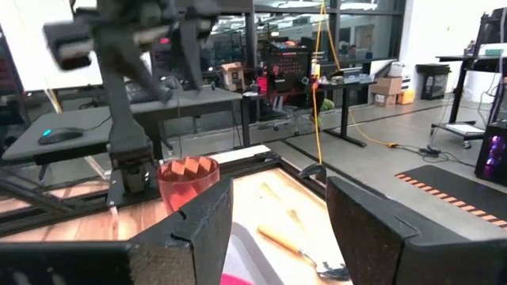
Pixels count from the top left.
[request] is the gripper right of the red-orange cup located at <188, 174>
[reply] yes
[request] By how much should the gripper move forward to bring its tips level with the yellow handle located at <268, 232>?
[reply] ~28.6 cm
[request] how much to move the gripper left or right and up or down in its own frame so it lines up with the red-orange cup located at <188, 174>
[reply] 11.9 cm to the left; 13.2 cm down
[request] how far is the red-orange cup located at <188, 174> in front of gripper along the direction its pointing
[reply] ~26.1 cm
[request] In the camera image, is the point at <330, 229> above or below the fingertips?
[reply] below
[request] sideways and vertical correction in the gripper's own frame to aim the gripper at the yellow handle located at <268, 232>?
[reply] 0.6 cm to the right; 26.3 cm down
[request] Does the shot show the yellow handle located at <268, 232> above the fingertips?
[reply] no
